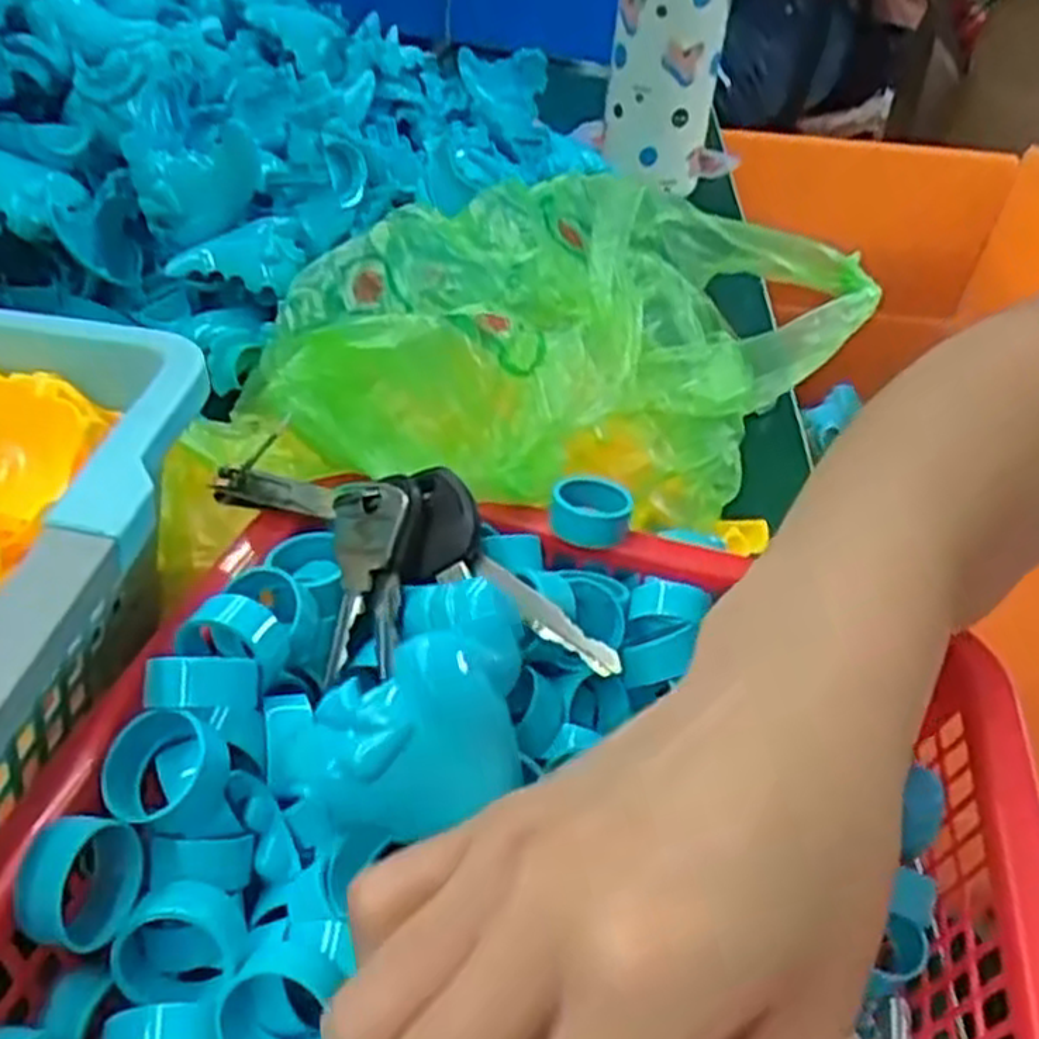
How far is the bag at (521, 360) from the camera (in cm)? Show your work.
Opposite edges: (186, 432), (842, 346)
Physical size: about 25.8 cm
Size in pixels = sqrt((842 - 186)^2 + (432 - 346)^2) = 662 px
Focal length: about 1000 px
Depth = focal length * physical size / size in pixels = 1000 * 25.8 / 662 = 39.0 cm
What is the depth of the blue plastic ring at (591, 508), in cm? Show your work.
Opposite edges: (548, 511), (633, 511)
Physical size: about 2.6 cm
Size in pixels = 633 - 548 = 85 px
Depth = focal length * physical size / size in pixels = 1000 * 2.6 / 85 = 30.6 cm
